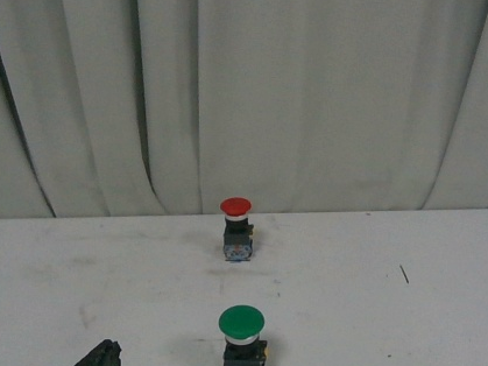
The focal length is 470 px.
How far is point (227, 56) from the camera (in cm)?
55.2
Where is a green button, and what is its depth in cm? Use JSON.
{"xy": [241, 322], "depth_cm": 37.8}
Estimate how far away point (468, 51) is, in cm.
56.2
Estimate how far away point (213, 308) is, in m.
0.514
